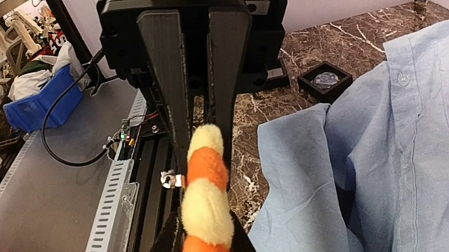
forward gap from the gripper tips along the approach axis to the small black square box at (325, 95) = 0.265 meters
the small black square box at (325, 95) offset from gripper (L/R) = 0.186 meters right
lateral correction for the garment at (378, 144) = 0.149 meters right
jaw tips to the garment at (378, 144) forward along the approach axis = 0.082 meters
